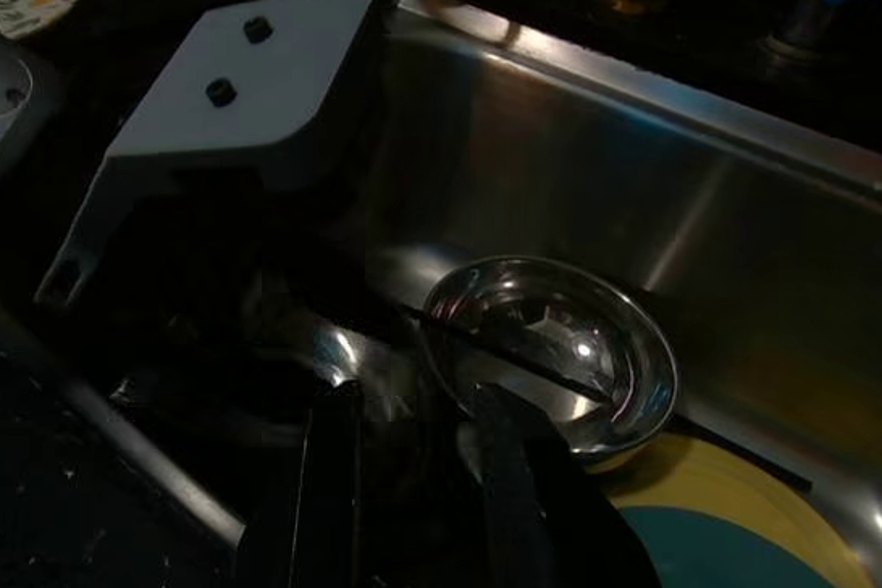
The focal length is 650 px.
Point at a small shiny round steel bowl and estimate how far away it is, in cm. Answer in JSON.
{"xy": [543, 309], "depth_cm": 45.5}
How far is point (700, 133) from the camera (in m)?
0.397
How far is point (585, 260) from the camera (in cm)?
47.8
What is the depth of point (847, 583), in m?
0.380
